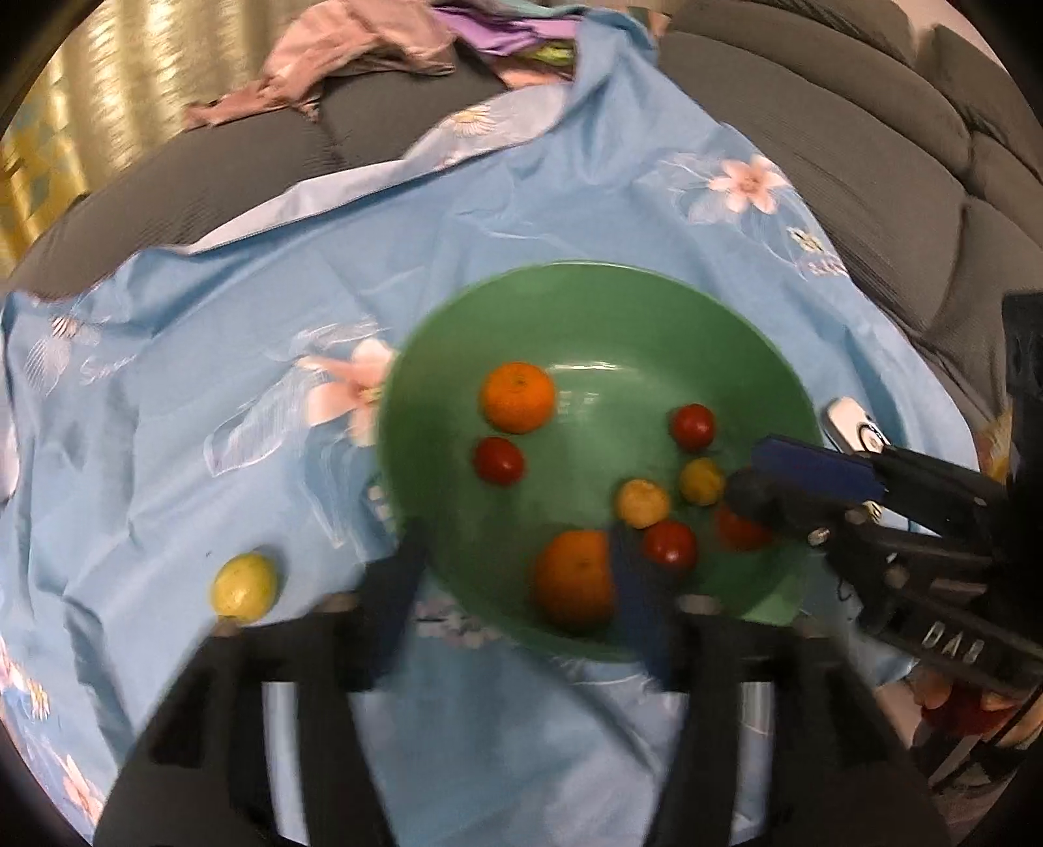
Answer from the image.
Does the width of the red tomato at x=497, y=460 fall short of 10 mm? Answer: no
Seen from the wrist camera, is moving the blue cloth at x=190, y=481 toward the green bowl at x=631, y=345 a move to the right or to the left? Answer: right
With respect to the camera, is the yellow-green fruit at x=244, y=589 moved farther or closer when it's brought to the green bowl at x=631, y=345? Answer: farther
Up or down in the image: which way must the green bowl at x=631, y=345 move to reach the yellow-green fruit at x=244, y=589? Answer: down
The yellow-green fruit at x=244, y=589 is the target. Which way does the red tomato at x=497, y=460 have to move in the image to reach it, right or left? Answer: left
